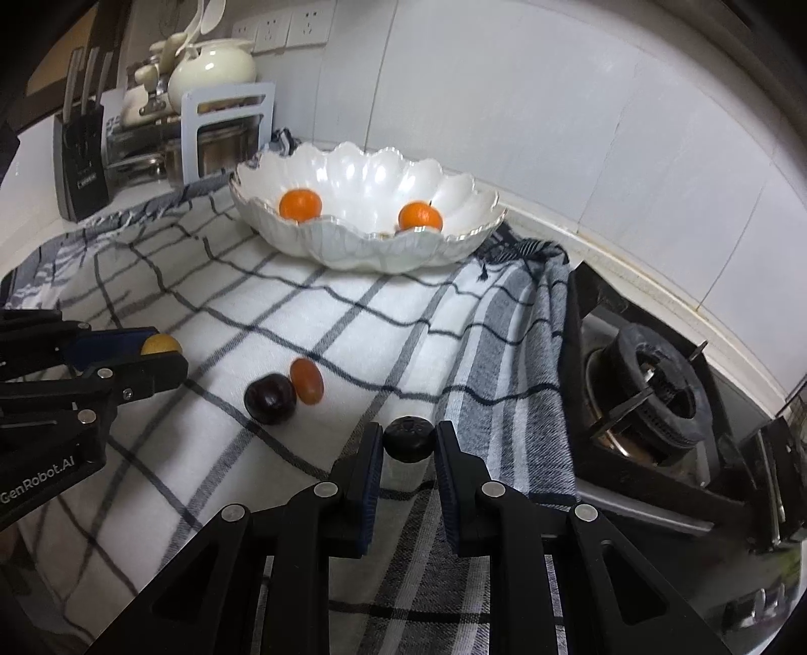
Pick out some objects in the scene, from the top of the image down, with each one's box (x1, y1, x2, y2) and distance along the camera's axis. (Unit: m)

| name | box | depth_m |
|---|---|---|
| stainless steel pot | [164, 121, 258, 185] | 0.355 |
| white scalloped bowl | [229, 142, 505, 274] | 0.378 |
| plaid cloth | [7, 182, 574, 653] | 0.209 |

